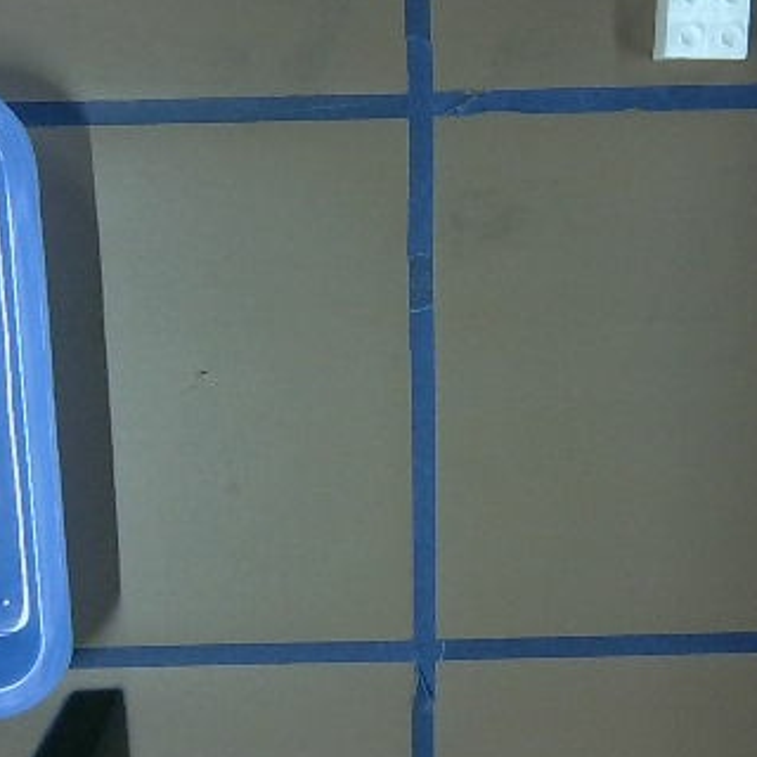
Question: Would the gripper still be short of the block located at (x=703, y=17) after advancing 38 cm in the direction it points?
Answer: No.

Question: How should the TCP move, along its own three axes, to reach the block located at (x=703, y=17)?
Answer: 11.4 cm to the right; 14.1 cm up; 28.0 cm forward.

